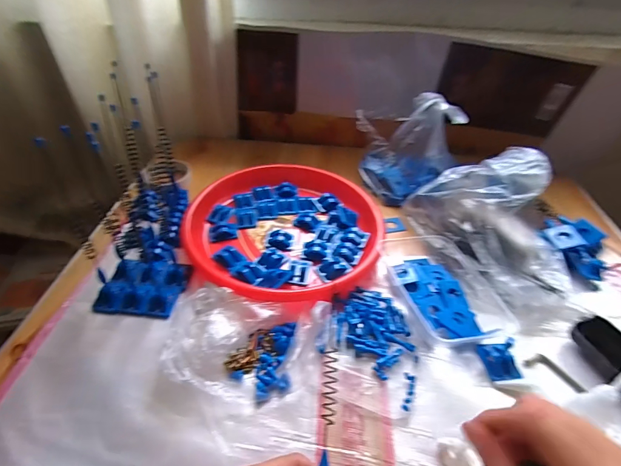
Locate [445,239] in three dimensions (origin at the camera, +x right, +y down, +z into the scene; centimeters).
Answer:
(19.3, 1.0, 52.9)

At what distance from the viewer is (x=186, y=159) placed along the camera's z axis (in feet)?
2.30

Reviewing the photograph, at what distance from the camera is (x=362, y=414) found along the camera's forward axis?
0.37 m

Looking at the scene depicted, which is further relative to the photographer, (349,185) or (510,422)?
(349,185)

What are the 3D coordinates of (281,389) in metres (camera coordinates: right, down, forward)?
(-0.032, 0.167, 0.376)

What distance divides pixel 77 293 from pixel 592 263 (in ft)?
2.31

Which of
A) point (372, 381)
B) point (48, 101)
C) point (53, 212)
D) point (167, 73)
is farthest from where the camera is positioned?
point (53, 212)

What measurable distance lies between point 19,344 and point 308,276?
362 mm

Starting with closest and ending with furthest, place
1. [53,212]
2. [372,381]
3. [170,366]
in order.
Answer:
[170,366] < [372,381] < [53,212]

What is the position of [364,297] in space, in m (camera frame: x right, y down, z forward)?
(0.068, 0.084, 0.468)

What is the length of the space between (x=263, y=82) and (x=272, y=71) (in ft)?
0.10

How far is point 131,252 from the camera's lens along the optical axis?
1.532 ft

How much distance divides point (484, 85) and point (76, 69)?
81.5cm

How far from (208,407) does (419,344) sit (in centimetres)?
25.1

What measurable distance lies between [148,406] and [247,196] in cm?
36.5

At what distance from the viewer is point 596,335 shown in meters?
0.45

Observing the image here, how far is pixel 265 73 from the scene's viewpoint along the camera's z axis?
2.438ft

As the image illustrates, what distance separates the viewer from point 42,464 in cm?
30.3

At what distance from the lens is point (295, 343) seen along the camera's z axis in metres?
0.41

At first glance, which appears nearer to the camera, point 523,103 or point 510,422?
point 510,422

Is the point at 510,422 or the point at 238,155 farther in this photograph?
the point at 238,155

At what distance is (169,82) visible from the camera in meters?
0.71

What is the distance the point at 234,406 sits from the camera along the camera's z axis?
360mm
